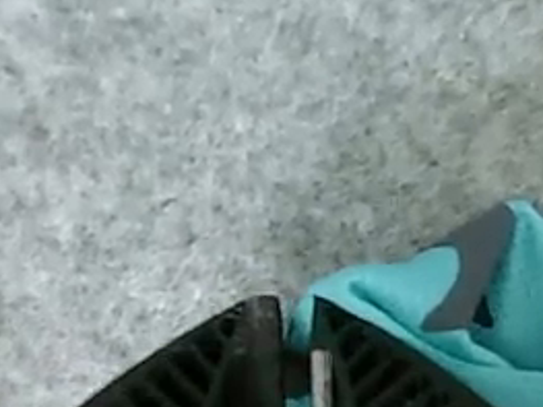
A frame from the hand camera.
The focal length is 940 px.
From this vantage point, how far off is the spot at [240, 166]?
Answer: 5.1 in
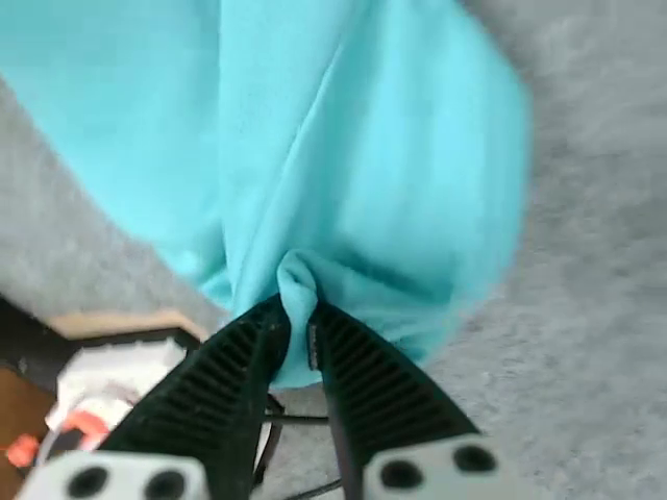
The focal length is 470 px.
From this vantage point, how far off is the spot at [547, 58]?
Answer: 5.3 in
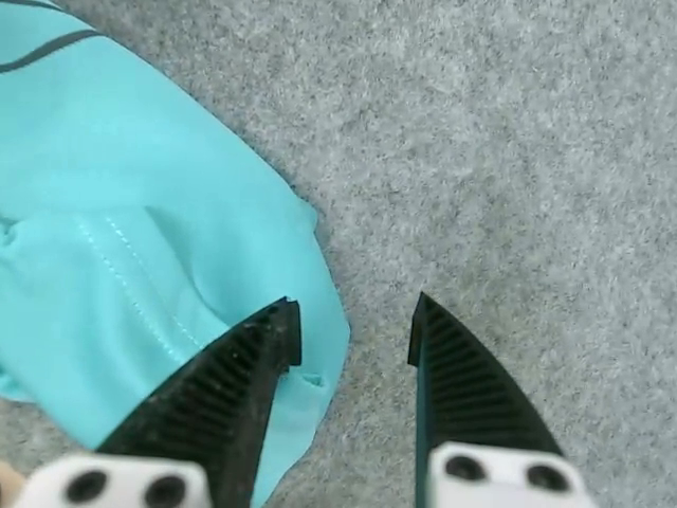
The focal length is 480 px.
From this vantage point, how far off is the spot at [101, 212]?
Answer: 5.9 in
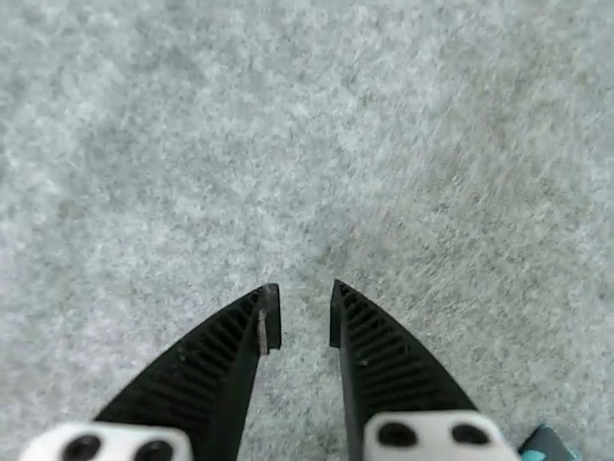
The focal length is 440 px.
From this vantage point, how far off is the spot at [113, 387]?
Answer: 5.9 in
